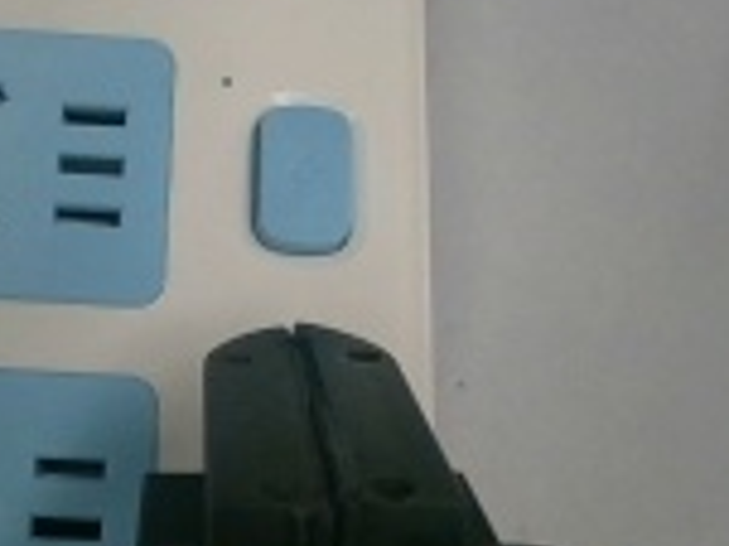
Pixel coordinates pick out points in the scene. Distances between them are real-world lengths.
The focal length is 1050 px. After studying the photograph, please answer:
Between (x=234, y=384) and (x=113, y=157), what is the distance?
0.145ft

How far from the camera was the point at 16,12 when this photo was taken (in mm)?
126

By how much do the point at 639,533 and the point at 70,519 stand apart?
0.275ft

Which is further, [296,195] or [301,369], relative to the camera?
[296,195]

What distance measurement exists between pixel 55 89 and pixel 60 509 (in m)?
0.050

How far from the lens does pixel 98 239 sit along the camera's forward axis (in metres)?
0.119

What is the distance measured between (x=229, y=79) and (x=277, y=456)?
62mm

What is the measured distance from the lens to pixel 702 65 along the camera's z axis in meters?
0.181

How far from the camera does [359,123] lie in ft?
0.431

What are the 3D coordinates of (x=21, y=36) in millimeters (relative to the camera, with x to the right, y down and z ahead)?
(-42, -29, 125)

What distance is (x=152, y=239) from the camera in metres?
0.121

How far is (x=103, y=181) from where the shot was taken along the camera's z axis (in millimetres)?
122

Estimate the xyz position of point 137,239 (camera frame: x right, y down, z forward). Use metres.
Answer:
(-0.027, -0.004, 0.120)

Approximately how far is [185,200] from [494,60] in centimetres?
6.9

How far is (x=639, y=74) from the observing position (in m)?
0.178

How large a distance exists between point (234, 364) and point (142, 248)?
3.2 centimetres

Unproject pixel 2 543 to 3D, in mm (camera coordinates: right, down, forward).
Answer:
(-39, 29, 107)

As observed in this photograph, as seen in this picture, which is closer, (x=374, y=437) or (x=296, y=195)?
(x=374, y=437)

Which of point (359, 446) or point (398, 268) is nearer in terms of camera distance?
point (359, 446)

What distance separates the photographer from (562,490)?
0.504 feet

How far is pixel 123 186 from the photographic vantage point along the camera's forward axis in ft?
0.401
